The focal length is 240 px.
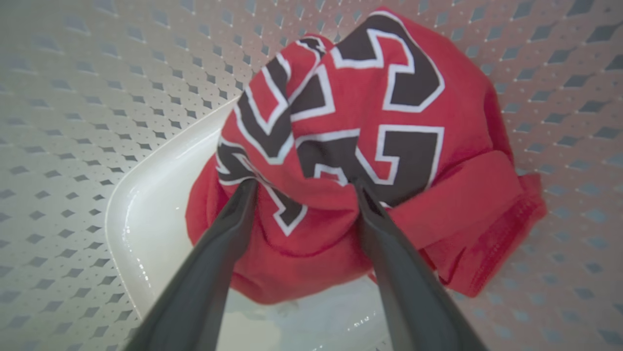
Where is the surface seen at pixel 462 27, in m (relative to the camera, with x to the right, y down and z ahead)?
(0.076, -0.071, 0.117)

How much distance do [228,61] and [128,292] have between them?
0.17 m

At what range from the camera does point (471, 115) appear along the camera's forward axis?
0.349 feet

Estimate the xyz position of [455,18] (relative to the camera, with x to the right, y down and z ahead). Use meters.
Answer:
(0.072, -0.075, 0.116)

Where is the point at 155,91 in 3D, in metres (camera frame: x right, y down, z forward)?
(-0.083, -0.041, 0.122)

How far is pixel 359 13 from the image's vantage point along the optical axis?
13.5cm

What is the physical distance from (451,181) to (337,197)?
2.10 inches

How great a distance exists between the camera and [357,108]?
88 mm

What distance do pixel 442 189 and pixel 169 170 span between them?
0.18 m

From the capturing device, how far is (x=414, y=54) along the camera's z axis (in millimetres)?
95

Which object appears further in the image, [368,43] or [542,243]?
[542,243]

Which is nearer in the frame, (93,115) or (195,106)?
(93,115)

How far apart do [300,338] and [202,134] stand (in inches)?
6.33

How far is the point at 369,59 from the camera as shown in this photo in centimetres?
8.7

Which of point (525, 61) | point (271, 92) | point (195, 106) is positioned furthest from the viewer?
point (195, 106)

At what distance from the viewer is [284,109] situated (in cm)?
7.7

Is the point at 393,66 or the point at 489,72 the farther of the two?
the point at 489,72

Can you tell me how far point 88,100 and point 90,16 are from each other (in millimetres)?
41

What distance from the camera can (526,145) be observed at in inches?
4.96

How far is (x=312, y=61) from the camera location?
3.39 inches

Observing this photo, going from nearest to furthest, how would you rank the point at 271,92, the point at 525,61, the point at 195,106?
the point at 271,92 < the point at 525,61 < the point at 195,106

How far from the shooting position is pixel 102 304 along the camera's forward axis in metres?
0.14

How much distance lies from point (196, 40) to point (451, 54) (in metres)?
0.12
